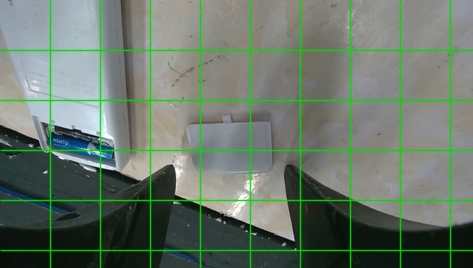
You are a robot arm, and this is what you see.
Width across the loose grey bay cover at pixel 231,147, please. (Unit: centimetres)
5 centimetres
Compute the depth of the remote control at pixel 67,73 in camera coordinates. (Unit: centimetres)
12 centimetres
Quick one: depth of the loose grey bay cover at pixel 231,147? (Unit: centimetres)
15 centimetres
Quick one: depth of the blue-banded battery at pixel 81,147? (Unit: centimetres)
15 centimetres
